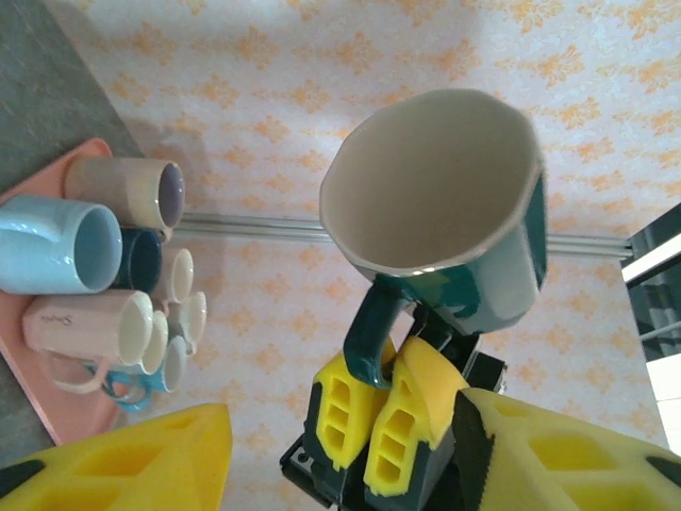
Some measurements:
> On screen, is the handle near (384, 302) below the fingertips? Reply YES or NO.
NO.
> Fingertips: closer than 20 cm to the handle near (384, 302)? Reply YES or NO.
YES.
